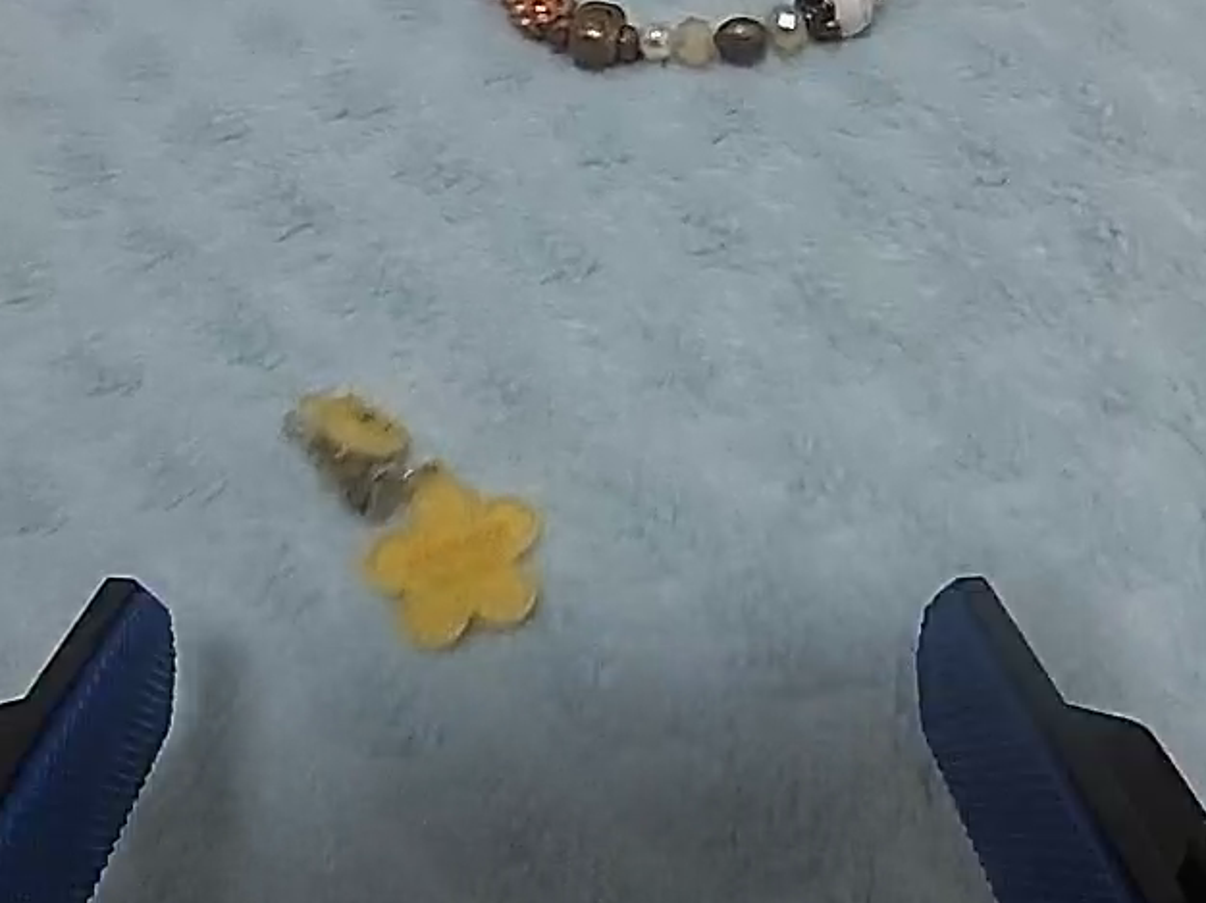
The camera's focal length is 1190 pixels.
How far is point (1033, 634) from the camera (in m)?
0.126
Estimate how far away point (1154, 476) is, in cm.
13.4
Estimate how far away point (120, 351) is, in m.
0.157
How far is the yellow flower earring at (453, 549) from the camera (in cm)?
14.5
